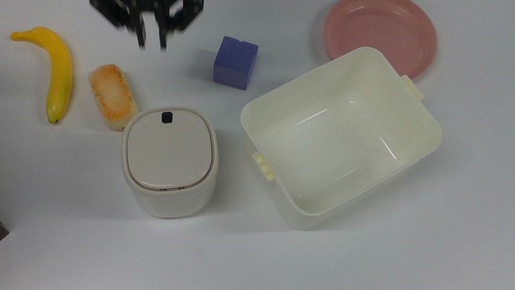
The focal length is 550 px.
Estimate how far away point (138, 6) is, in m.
0.630
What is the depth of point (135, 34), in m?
0.697
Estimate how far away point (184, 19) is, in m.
0.655
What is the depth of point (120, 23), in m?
0.669
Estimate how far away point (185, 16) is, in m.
0.652
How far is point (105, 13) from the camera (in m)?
0.653
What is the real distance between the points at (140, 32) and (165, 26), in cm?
3.7
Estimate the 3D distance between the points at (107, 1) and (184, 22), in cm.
9.4
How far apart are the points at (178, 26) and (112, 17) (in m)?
0.079
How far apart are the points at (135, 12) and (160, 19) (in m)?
0.031
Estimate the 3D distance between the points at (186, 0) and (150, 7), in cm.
4.3
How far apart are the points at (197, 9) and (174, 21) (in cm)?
4.9
